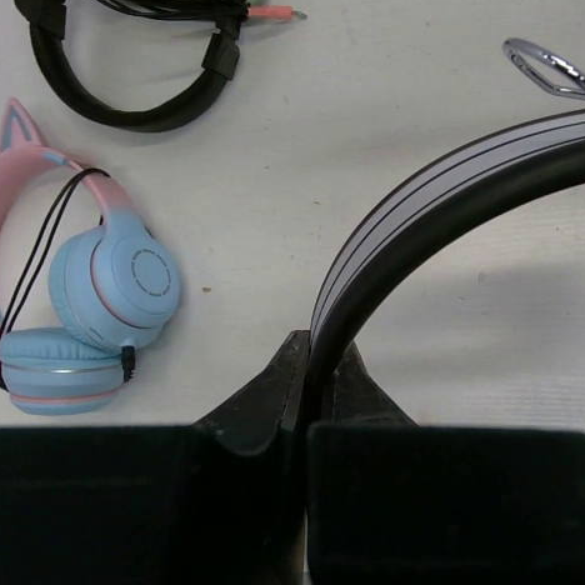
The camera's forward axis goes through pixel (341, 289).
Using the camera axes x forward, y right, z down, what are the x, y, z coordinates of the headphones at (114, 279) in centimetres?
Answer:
(30.3, -14.1, -0.6)
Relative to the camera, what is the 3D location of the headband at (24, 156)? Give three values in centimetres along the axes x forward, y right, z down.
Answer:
(36.0, -23.6, -9.9)
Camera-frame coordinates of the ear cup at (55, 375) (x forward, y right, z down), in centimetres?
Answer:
(30.9, -18.2, 5.5)
